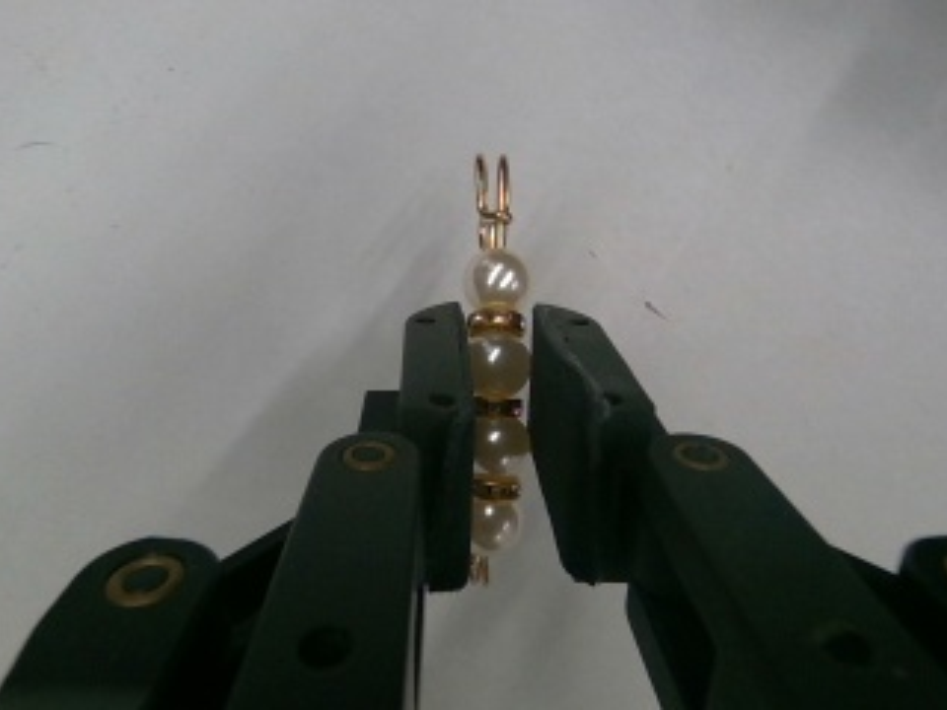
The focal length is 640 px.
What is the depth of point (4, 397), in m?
0.123
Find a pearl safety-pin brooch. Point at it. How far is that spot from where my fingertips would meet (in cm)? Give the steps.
Where the fingertips would meet: pixel (510, 366), depth ≈ 11.2 cm
Pearl safety-pin brooch: pixel (492, 273), depth ≈ 10.5 cm
Forward = object depth - fingertip depth = 10.5 - 11.2 = -0.7 cm
Right of the fingertips ≈ -0.3 cm
Down from the fingertips ≈ -1.5 cm
Distance = √(forward² + right² + down²) = √((-0.7)² + (-0.3)² + (-1.5)²) = 1.7 cm
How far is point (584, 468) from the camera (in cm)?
8.2
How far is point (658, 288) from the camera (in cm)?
14.7
